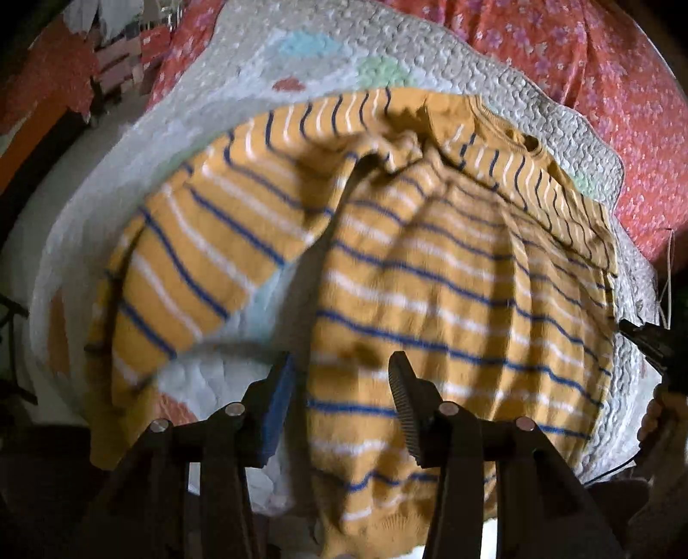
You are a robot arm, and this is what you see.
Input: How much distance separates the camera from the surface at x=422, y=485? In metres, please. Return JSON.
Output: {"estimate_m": 0.119}
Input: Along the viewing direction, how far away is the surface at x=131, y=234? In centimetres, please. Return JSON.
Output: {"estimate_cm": 10.9}
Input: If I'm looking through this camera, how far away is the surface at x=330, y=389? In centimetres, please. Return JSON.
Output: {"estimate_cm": 11.9}
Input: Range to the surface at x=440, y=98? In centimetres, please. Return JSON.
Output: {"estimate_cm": 28.3}
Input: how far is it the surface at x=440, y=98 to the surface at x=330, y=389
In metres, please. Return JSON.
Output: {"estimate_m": 0.383}
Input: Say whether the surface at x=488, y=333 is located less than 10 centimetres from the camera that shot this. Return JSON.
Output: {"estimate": false}
